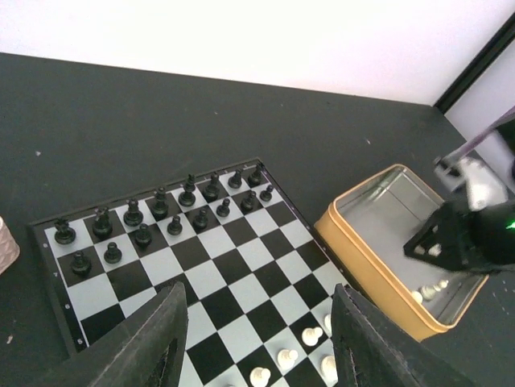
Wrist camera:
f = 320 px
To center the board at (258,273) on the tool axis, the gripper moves 0.4 centimetres left and 14.6 centimetres down.
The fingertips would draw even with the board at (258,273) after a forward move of 19.2 centimetres.
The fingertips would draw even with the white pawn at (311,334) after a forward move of 14.2 centimetres.
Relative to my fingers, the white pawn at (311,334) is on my right.
